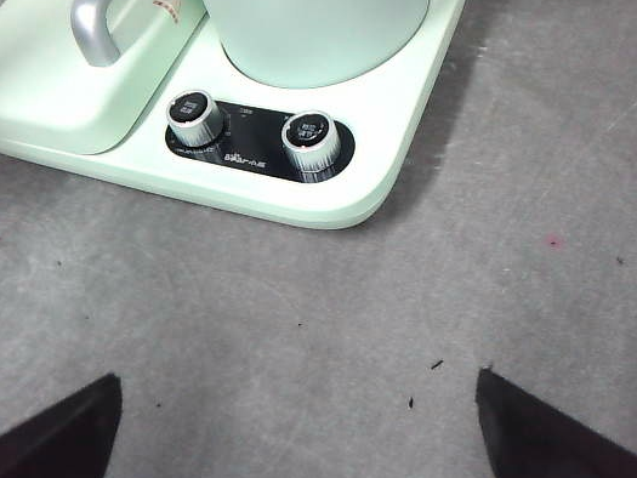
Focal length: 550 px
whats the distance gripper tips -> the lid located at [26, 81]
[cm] Distance is 36.3 centimetres.
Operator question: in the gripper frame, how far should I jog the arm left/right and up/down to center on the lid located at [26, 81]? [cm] Move the gripper 19.3 centimetres to the left and 4.8 centimetres up.
